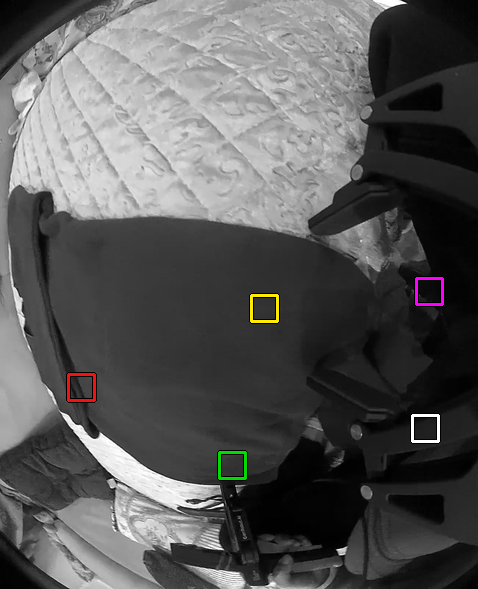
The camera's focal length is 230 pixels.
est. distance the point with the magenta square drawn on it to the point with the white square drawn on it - 0.372 metres
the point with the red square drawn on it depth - 0.243 metres
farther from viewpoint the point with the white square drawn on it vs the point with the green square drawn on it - The point with the green square drawn on it
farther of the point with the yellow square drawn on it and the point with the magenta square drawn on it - The point with the magenta square drawn on it
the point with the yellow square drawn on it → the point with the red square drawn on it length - 0.305 metres
